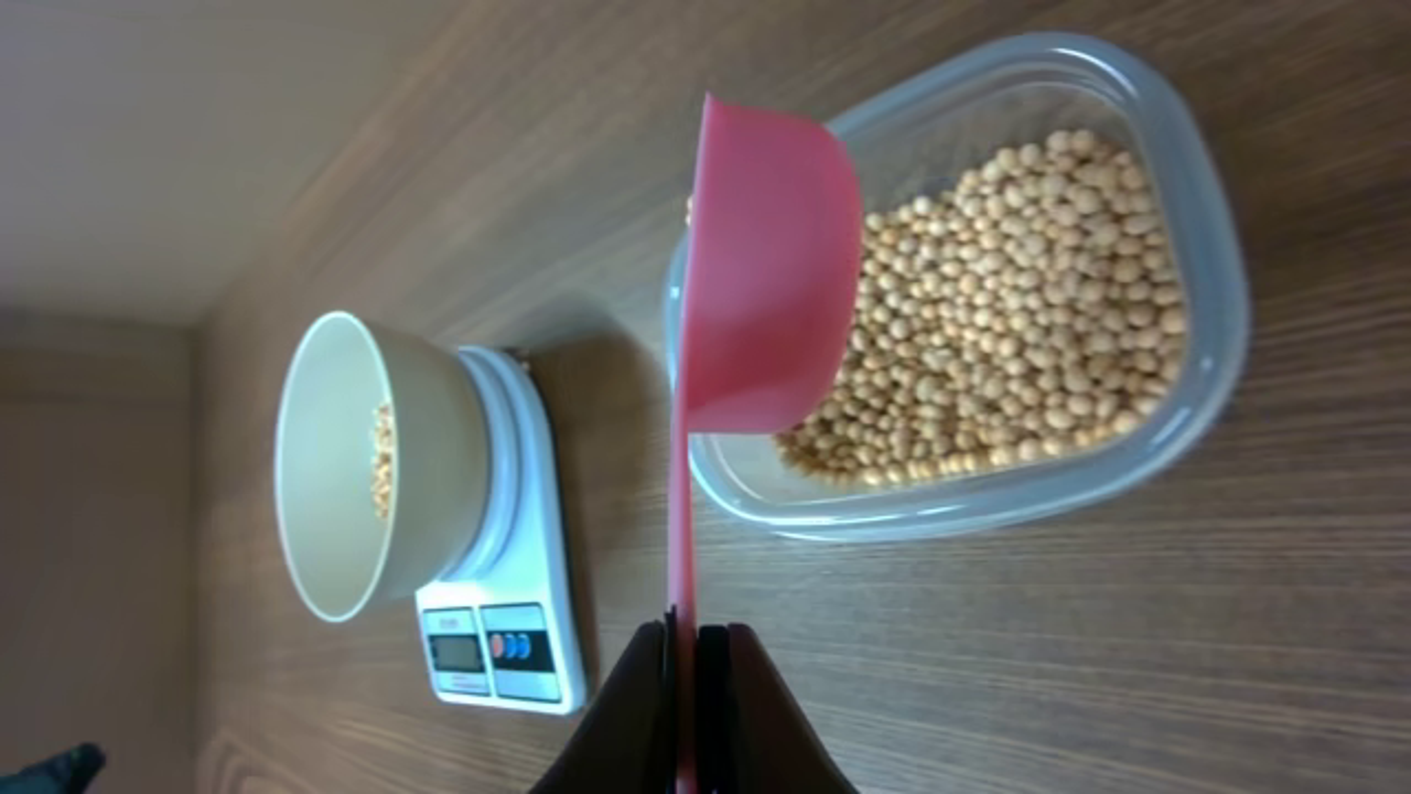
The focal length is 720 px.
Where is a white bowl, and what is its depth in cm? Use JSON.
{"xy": [325, 400], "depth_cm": 44.6}
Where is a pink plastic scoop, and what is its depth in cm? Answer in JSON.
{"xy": [777, 201], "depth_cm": 13.3}
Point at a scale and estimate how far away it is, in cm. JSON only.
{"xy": [497, 605], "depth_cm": 41.5}
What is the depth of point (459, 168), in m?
0.510
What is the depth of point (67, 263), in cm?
79.9
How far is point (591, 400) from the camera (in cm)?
39.7
